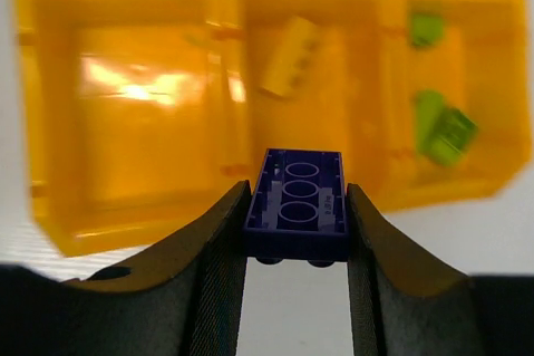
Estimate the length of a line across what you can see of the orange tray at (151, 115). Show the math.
Physical size ≈ 35.8 cm
Edges: (26, 118), (527, 97)
Apparent size = √((527 - 26)² + (118 - 97)²) = 501 px
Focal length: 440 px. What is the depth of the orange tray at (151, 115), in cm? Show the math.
Distance from the camera = focal length × physical size / apparent size = 440 × 35.8 / 501 = 31.4 cm
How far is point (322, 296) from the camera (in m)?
0.39
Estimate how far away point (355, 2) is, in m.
0.32
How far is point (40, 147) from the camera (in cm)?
25.6
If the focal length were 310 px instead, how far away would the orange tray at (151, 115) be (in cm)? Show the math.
Distance from the camera = focal length × physical size / apparent size = 310 × 35.8 / 501 = 22.2 cm
